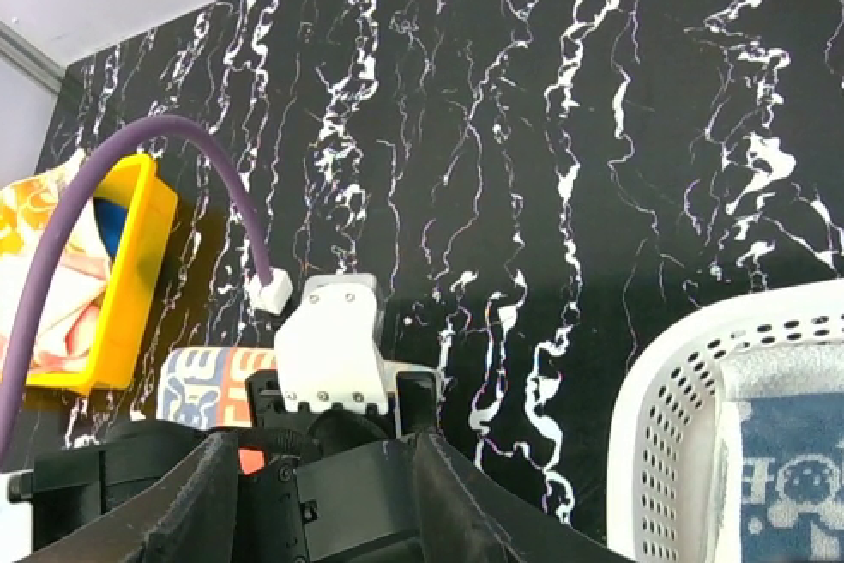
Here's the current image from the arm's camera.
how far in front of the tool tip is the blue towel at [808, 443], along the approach ~0.088 metres.
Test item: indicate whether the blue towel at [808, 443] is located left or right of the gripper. Right.
